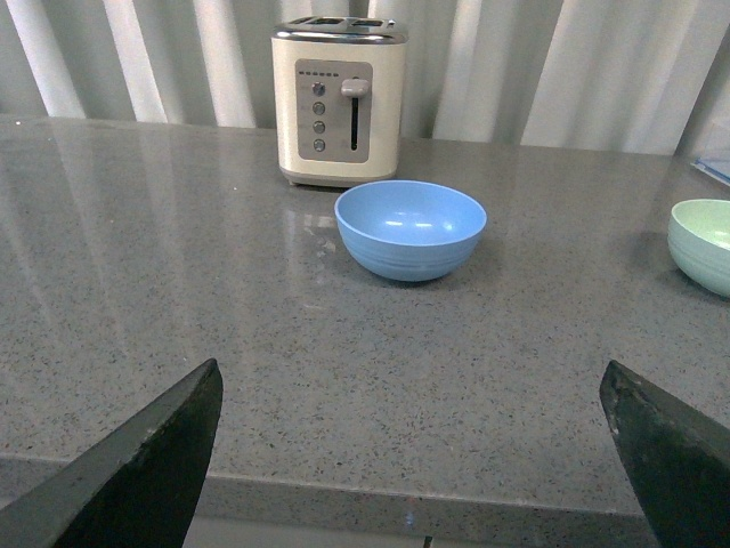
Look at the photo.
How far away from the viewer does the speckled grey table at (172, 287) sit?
Roughly 15.1 inches.
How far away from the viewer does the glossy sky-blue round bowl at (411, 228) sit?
Roughly 18.3 inches.
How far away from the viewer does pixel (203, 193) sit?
Roughly 22.1 inches.
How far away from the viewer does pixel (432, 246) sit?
Roughly 13.6 inches.
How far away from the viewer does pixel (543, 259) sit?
Roughly 17.6 inches.
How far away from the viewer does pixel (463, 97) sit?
Roughly 29.9 inches.
